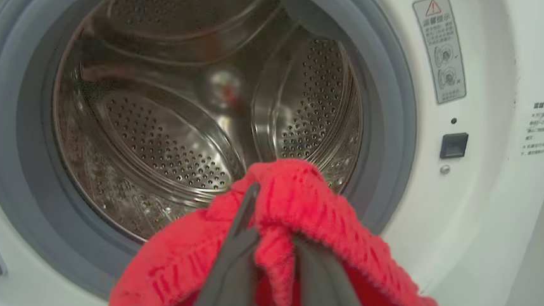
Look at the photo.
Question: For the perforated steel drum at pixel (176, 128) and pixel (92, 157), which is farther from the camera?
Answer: The perforated steel drum at pixel (176, 128) is more distant.

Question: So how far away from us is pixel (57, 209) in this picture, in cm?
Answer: Roughly 26.1cm from the viewpoint.

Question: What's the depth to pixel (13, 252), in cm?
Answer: It's about 24.7cm away.

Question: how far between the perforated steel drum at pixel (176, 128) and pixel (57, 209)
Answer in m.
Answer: My estimate is 0.320m.

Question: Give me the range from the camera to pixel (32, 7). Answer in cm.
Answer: Somewhere near 17.4cm.

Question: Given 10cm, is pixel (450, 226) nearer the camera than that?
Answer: No.

